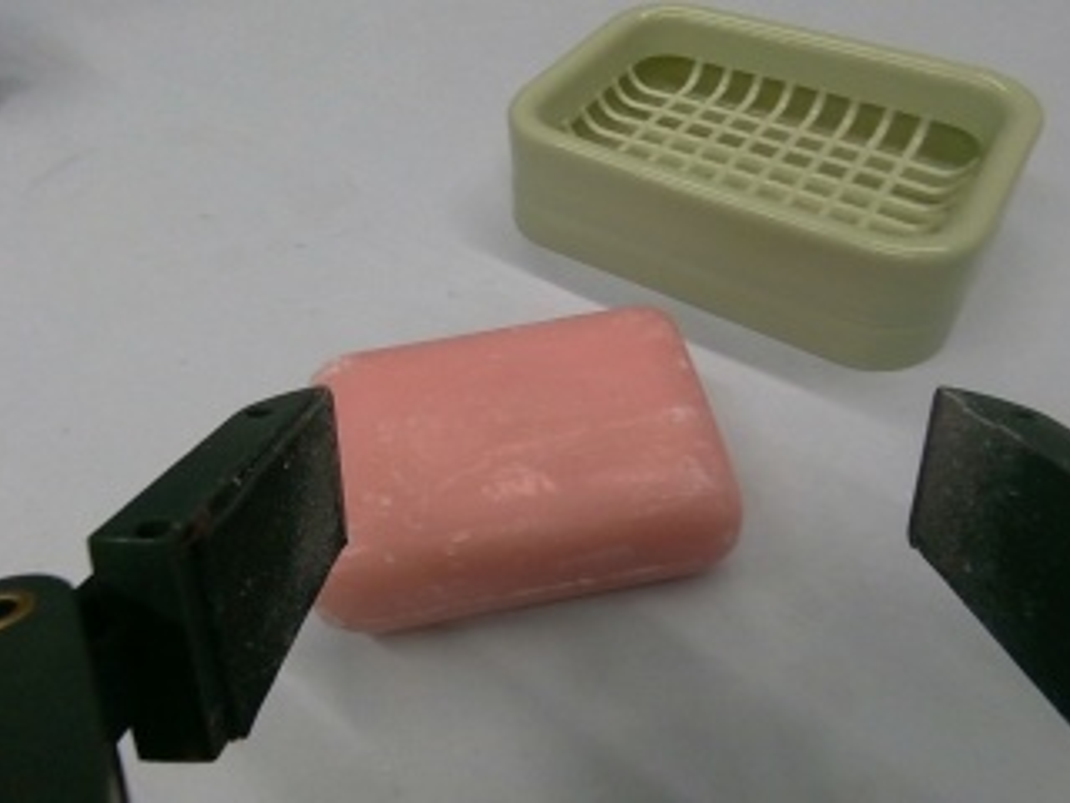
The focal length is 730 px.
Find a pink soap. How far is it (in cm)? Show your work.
Location: (529, 460)
Edges: (494, 332), (539, 600)
Span in pixels = √((539 - 494)² + (600 - 332)²) = 272 px
Physical span ≈ 5.2 cm
Distance = focal length · physical span / span in pixels = 730 · 5.2 / 272 = 14.0 cm
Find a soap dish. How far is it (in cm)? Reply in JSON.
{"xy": [777, 179], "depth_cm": 19.5}
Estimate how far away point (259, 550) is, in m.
0.074
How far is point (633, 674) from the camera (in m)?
0.131
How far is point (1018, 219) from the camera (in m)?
0.199
